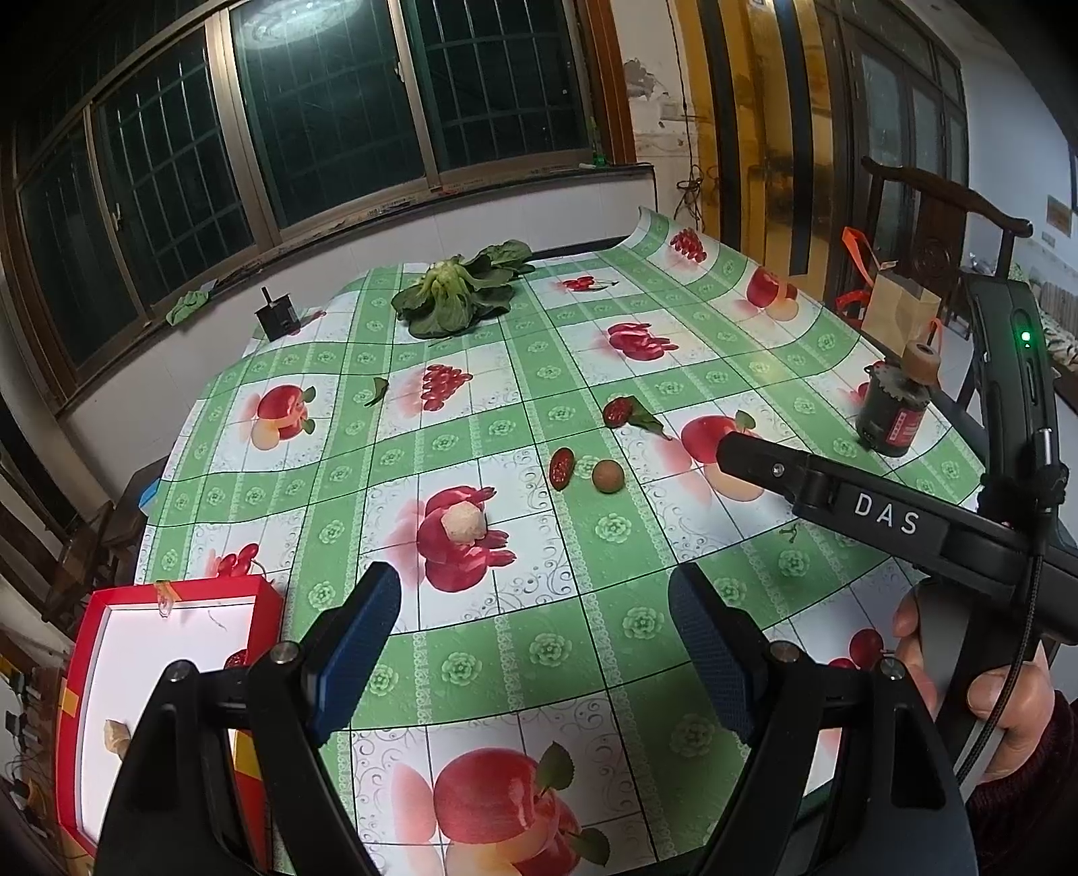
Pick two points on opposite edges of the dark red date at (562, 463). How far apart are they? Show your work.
True span ≈ 3.1 cm
Endpoints: (555, 489), (567, 447)
Span in the image = √((567 - 555)² + (489 - 447)²) = 44 px
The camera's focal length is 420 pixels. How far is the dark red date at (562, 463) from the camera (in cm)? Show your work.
Depth = focal length · true span / span in the image = 420 · 3.1 / 44 = 29.6 cm
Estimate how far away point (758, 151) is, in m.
0.983
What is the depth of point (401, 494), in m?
0.306
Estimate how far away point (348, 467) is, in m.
0.343
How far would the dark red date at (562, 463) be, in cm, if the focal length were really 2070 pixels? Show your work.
Depth = focal length · true span / span in the image = 2070 · 3.1 / 44 = 145.8 cm
